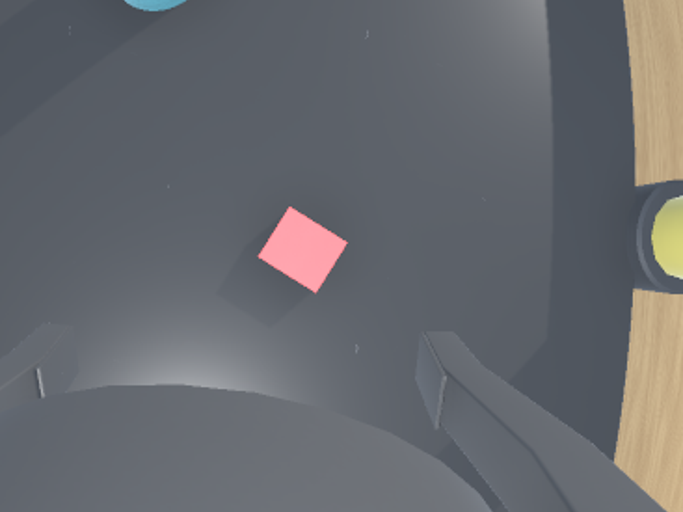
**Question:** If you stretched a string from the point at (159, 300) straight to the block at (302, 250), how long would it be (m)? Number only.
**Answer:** 0.11

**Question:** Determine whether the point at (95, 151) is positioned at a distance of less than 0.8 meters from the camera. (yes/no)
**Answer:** yes

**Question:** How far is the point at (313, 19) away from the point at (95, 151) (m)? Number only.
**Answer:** 0.19

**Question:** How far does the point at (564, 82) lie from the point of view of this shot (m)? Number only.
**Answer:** 0.42

